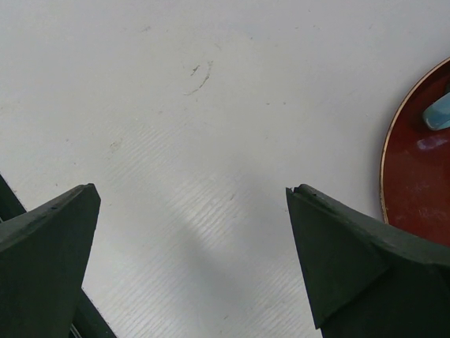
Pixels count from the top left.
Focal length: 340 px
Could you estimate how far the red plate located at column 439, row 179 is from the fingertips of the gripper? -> 0.276 m.
